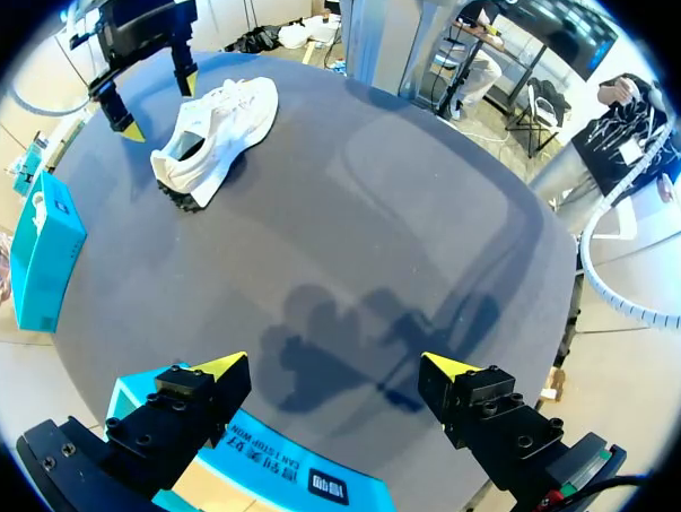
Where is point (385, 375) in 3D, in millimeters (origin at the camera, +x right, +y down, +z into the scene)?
(62, 162, 293)

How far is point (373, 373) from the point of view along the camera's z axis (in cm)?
29.3

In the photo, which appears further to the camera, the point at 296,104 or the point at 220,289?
the point at 296,104

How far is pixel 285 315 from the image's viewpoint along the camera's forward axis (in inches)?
12.04

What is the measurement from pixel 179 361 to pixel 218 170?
304 millimetres

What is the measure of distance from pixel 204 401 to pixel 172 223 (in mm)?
374

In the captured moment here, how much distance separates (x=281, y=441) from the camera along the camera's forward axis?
244 millimetres

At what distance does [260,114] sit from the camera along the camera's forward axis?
34.8 cm

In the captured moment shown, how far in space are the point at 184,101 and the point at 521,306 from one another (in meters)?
0.863

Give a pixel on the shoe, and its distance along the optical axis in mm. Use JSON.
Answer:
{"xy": [214, 132], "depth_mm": 277}

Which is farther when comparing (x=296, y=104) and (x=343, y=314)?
(x=296, y=104)

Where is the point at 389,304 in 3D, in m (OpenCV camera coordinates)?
(0.067, 0.066, 0.319)

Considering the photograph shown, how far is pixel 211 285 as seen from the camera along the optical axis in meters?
0.308

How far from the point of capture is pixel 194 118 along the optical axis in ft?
0.925

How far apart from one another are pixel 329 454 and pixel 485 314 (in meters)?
0.320

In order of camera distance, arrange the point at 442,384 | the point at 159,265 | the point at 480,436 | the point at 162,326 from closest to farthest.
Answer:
the point at 480,436, the point at 442,384, the point at 162,326, the point at 159,265

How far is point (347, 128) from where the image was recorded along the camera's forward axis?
0.394 metres

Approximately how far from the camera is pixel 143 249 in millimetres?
312
